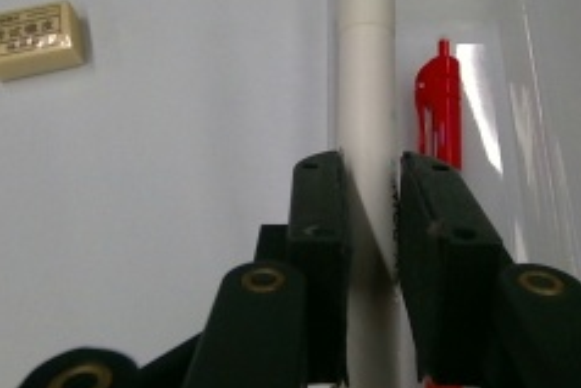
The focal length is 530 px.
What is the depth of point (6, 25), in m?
0.193
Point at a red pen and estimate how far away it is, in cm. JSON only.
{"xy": [438, 108], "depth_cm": 18.6}
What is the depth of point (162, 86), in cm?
19.9
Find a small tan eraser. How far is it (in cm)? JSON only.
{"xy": [32, 40], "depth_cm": 19.1}
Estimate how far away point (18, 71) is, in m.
0.195
